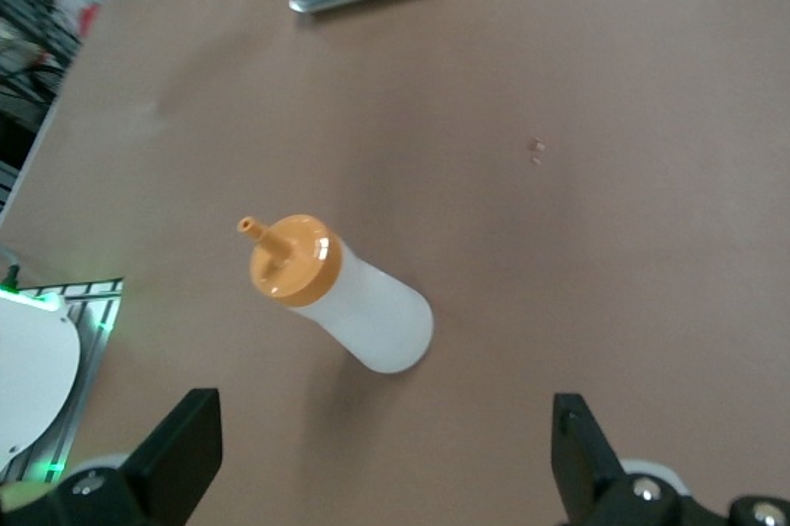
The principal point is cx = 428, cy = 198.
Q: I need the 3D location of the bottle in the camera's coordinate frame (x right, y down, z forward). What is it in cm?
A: (-7.1, 3.8, 32.0)
